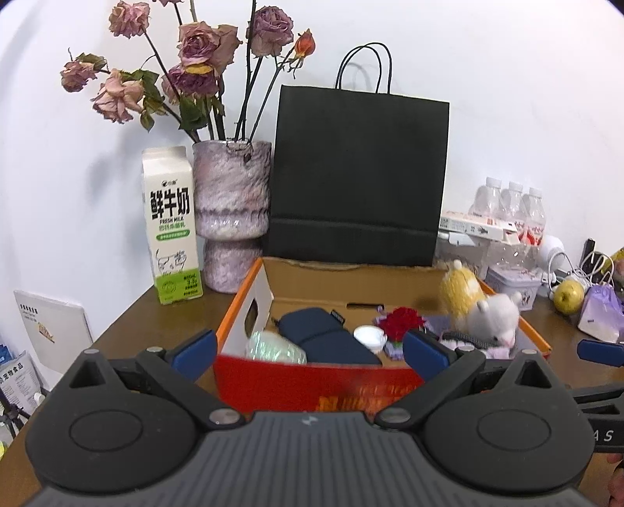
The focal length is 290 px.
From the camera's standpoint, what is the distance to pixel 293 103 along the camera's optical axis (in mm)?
371

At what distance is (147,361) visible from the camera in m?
0.08

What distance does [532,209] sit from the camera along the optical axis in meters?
0.47

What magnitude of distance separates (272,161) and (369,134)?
0.16 metres

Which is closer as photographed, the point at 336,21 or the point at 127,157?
the point at 336,21

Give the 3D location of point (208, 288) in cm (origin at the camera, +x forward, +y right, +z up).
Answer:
(46.8, -17.1, -4.8)

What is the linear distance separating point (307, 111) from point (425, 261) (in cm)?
28.4

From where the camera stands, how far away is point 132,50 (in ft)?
1.34

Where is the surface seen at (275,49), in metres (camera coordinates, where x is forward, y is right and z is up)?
(0.292, -0.043, 0.262)

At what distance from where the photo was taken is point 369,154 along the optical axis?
0.39 m

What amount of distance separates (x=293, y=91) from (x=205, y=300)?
341mm

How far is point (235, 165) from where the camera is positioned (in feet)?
1.26

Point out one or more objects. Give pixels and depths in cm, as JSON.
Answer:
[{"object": "cardboard box", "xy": [320, 380], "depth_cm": 21.1}]

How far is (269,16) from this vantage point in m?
0.26

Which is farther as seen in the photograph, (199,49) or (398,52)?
(398,52)

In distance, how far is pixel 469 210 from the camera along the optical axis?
20.26 inches

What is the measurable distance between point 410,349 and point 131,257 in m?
0.63
